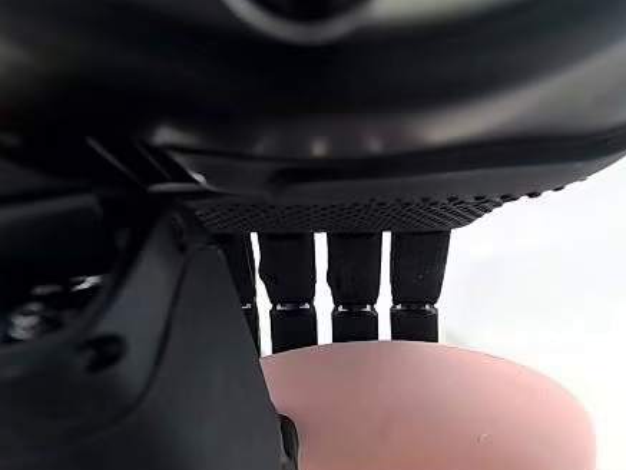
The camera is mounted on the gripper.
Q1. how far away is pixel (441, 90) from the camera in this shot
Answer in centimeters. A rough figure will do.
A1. Roughly 6 centimeters.

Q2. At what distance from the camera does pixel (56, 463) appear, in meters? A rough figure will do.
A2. Roughly 0.05 meters.

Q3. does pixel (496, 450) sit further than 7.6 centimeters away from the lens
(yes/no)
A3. Yes.

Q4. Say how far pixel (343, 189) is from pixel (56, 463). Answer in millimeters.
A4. Roughly 50 millimeters.

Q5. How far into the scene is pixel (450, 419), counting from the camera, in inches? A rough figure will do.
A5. Roughly 4 inches.

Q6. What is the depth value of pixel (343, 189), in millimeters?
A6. Roughly 69 millimeters.

